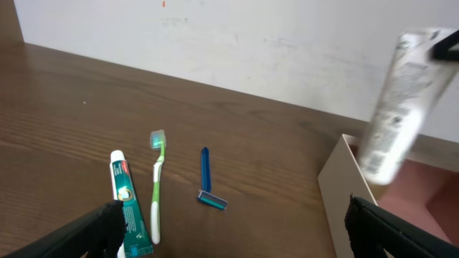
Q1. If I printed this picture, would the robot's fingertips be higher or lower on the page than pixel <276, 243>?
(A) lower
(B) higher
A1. (B) higher

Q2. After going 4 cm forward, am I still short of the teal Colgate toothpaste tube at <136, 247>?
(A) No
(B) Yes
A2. (B) Yes

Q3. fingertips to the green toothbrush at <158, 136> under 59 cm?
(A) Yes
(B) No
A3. (A) Yes

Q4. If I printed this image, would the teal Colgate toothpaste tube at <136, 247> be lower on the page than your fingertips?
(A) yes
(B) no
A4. (A) yes

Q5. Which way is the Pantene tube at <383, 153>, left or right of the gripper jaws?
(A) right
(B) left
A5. (A) right

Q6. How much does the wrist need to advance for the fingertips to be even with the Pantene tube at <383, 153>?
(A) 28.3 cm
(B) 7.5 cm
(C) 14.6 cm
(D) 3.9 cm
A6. (C) 14.6 cm

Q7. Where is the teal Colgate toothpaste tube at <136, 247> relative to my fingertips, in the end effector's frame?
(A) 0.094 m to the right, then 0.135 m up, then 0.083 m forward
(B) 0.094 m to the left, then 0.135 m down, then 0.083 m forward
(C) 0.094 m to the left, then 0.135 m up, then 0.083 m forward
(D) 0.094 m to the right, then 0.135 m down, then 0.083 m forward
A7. (B) 0.094 m to the left, then 0.135 m down, then 0.083 m forward

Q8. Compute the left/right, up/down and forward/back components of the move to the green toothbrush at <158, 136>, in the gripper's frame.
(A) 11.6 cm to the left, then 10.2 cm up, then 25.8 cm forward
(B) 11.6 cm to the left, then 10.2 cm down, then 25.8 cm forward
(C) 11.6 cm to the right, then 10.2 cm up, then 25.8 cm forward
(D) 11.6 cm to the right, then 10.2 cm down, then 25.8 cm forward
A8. (B) 11.6 cm to the left, then 10.2 cm down, then 25.8 cm forward

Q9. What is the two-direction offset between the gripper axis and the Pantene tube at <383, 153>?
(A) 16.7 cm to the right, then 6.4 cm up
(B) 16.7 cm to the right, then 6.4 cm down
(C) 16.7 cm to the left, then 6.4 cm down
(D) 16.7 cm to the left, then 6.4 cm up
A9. (B) 16.7 cm to the right, then 6.4 cm down

